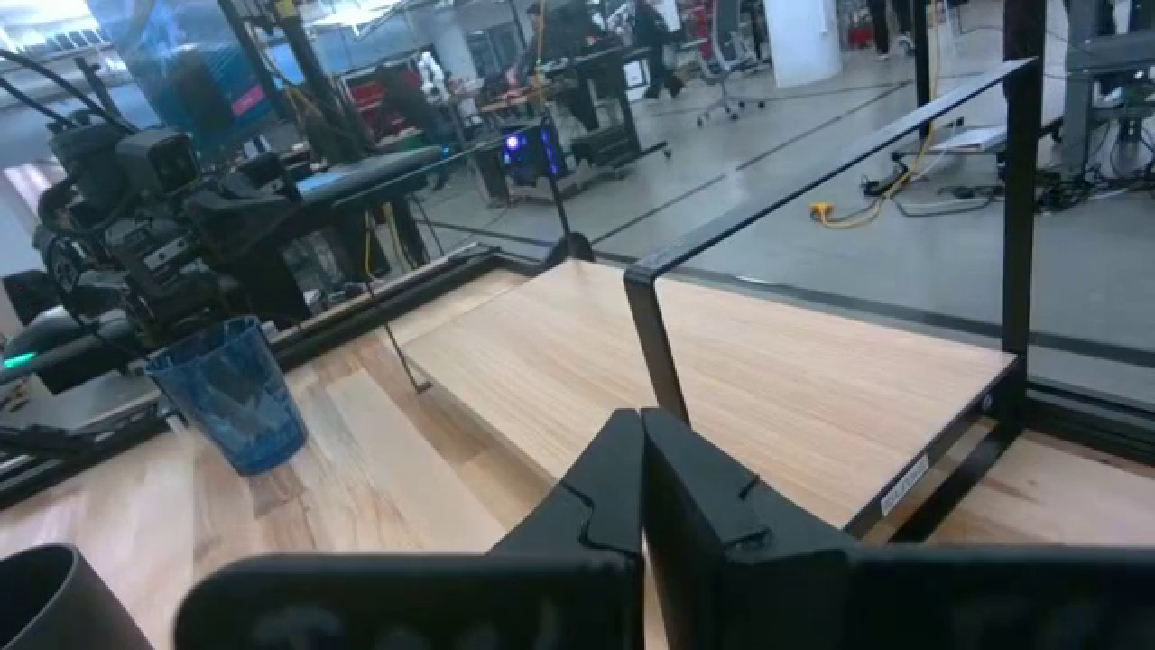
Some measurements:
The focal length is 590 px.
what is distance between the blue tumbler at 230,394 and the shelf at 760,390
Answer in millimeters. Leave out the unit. 401
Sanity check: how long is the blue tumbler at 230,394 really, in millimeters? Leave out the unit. 132
